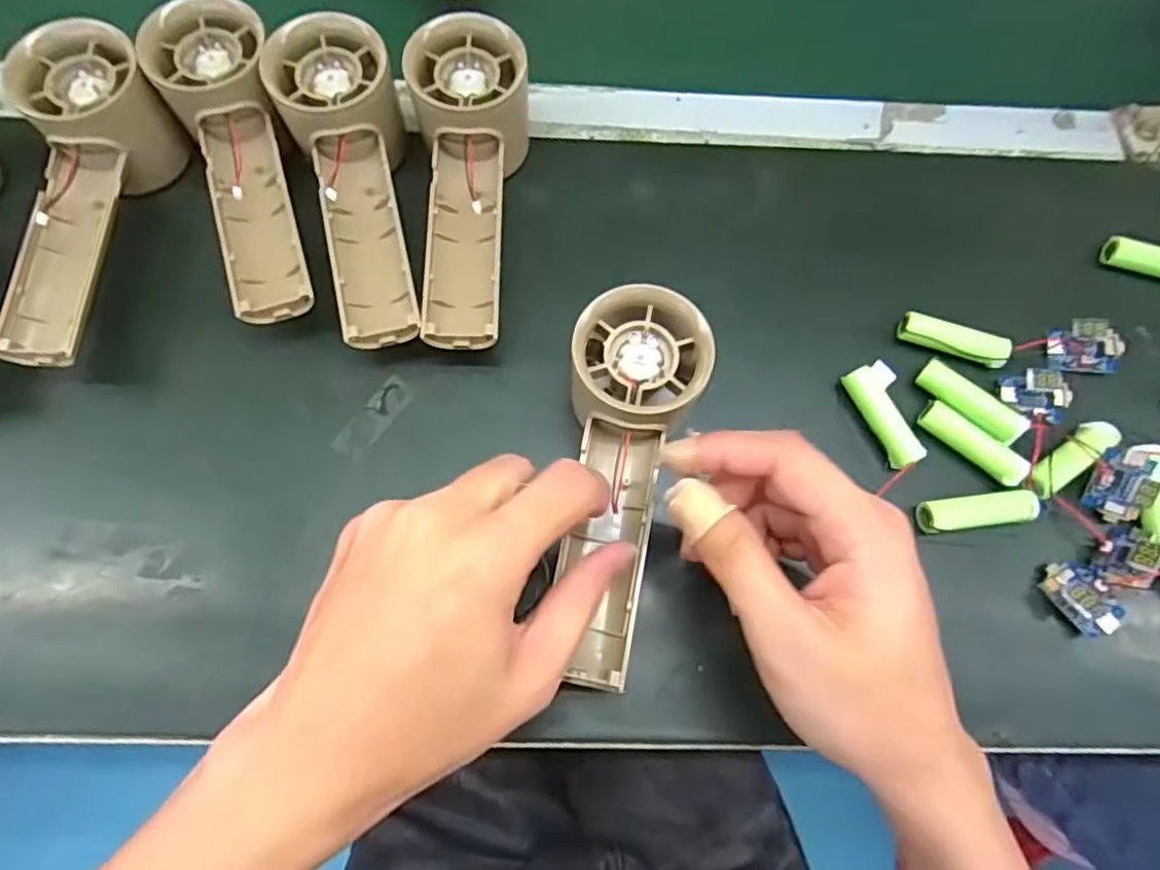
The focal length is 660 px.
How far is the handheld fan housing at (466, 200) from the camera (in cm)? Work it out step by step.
Edges: (463, 13), (472, 349)
True span ≈ 15.7 cm
Span in pixels = √((472 − 463)² + (349 − 13)²) = 336 px
Distance from the camera = focal length × true span / span in pixels = 660 × 15.7 / 336 = 30.8 cm
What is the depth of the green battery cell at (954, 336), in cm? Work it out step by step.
Edges: (898, 324), (1010, 357)
True span ≈ 5.8 cm
Span in pixels = √((1010 − 898)² + (357 − 324)²) = 117 px
Distance from the camera = focal length × true span / span in pixels = 660 × 5.8 / 117 = 32.7 cm
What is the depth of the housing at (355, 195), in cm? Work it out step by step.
Edges: (307, 13), (412, 339)
True span ≈ 16.5 cm
Span in pixels = √((412 − 307)² + (339 − 13)²) = 342 px
Distance from the camera = focal length × true span / span in pixels = 660 × 16.5 / 342 = 31.8 cm
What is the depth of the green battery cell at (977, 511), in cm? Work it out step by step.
Edges: (915, 519), (1040, 503)
True span ≈ 5.7 cm
Span in pixels = √((1040 − 915)² + (519 − 503)²) = 126 px
Distance from the camera = focal length × true span / span in pixels = 660 × 5.7 / 126 = 29.9 cm
